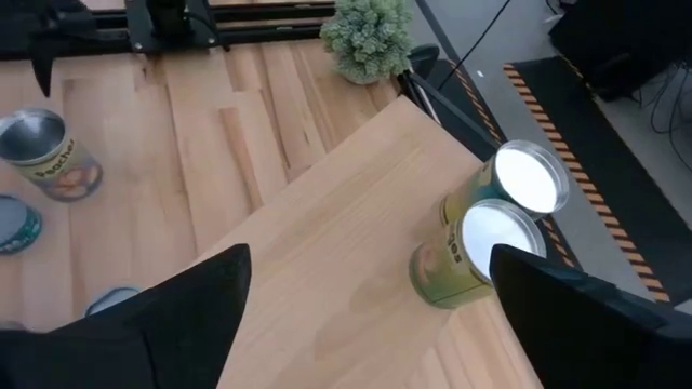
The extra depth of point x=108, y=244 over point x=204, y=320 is 345 mm.
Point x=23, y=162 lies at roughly 351 mm from the camera.
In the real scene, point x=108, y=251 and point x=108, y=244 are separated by 8 mm, point to point.
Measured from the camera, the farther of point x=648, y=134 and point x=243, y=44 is point x=648, y=134.
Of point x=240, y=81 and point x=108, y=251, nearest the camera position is point x=108, y=251.
